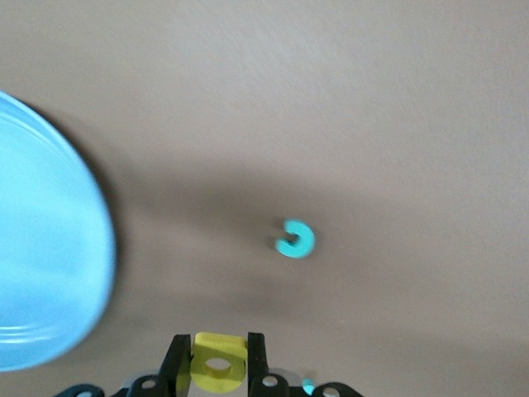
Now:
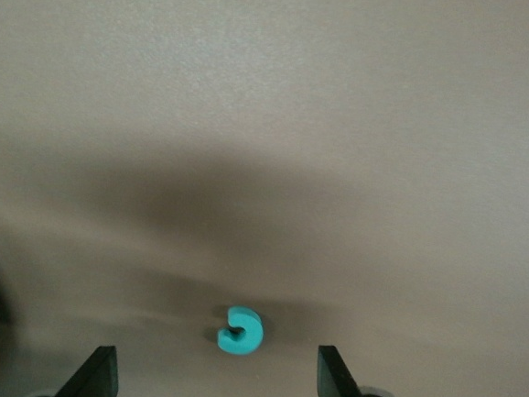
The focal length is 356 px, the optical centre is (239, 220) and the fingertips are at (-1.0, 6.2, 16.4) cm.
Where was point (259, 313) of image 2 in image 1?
[310, 225]
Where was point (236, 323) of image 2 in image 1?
[292, 230]
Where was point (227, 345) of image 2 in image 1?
[285, 248]
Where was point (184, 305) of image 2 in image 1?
[250, 216]
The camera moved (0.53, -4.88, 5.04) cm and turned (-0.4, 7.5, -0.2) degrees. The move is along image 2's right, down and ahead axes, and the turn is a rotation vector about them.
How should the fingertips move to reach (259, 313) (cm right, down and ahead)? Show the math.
Match in image 1: (310, 225)
Lens distortion: small
Without the rotation = (310, 225) rotated by (0.4, -7.5, 0.2) degrees = (262, 223)
Disparity in y = 223 − 313 = -90 px
Pixels from centre = 223 − 220 = 3 px
Depth = (focal length × move down − pixels from centre × move ahead) ÷ disparity = (356 × (-4.88) − 3 × 5.04) ÷ (-90) = (-1737.28 − 15.12) ÷ (-90) = -1752.4 ÷ (-90) = 19.5 cm
Right of the camera = (x − centre x) × depth ÷ focal length = (259 − 239) × 19.5 ÷ 356 = 1.1 cm
Down from the camera = (y − centre y) × depth ÷ focal length = (313 − 220) × 19.5 ÷ 356 = 5.1 cm
Offset = (right, down, depth) − fingertips = (1.1, 5.1, 19.5) − (-1.0, 6.2, 16.4) = (2.1, -1.1, 3.1) cm
Between the fingers? no
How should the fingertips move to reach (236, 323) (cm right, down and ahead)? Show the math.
Match in image 1: (292, 230)
Lens distortion: small
Without the rotation = (292, 230) rotated by (0.4, -7.5, 0.2) degrees = (245, 228)
Disparity in y = 228 − 323 = -95 px
Pixels from centre = 228 − 220 = 8 px
Depth = (focal length × move down − pixels from centre × move ahead) ÷ disparity = (356 × (-4.88) − 8 × 5.04) ÷ (-95) = (-1737.28 − 40.32) ÷ (-95) = -1777.6 ÷ (-95) = 18.7 cm
Right of the camera = (x − centre x) × depth ÷ focal length = (236 − 239) × 18.7 ÷ 356 = -0.2 cm
Down from the camera = (y − centre y) × depth ÷ focal length = (323 − 220) × 18.7 ÷ 356 = 5.4 cm
Offset = (right, down, depth) − fingertips = (-0.2, 5.4, 18.7) − (-1.0, 6.2, 16.4) = (0.8, -0.8, 2.3) cm
Between the fingers? no
